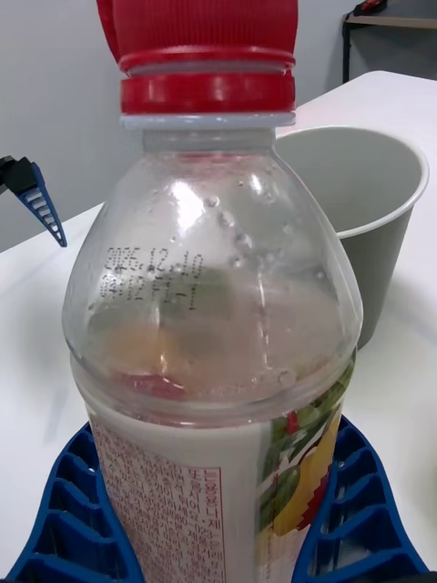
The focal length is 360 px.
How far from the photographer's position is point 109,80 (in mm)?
1325

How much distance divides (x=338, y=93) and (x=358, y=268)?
88.3cm

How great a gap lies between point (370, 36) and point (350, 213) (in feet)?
6.337

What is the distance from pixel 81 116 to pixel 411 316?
1.329 metres

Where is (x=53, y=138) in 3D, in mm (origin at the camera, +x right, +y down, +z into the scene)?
(-590, -572, 1297)

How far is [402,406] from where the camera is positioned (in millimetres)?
404

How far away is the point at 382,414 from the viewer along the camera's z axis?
0.404 metres

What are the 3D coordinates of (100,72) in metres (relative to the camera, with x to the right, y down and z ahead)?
(-0.414, -0.806, 1.285)

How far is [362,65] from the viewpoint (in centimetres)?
189.9

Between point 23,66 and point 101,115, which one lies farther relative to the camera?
point 101,115

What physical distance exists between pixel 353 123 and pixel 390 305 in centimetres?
56.4

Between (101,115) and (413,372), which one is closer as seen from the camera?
(413,372)

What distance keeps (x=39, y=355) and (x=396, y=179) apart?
1.852ft

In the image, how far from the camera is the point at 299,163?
442 millimetres

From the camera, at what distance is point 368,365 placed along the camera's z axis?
1.472 ft

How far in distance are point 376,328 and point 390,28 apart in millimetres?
2074

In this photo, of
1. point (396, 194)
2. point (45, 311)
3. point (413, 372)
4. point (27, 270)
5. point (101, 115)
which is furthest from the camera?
point (101, 115)

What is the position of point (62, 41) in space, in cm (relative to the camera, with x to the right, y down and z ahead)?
(-49.9, -82.9, 115.8)

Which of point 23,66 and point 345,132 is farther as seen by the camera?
point 23,66

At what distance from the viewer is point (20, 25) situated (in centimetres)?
106.8

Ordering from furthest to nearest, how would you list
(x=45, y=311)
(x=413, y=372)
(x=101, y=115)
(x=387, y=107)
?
1. (x=101, y=115)
2. (x=387, y=107)
3. (x=45, y=311)
4. (x=413, y=372)

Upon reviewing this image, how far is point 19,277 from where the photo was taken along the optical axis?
752 mm

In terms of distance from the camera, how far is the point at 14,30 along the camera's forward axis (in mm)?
1066
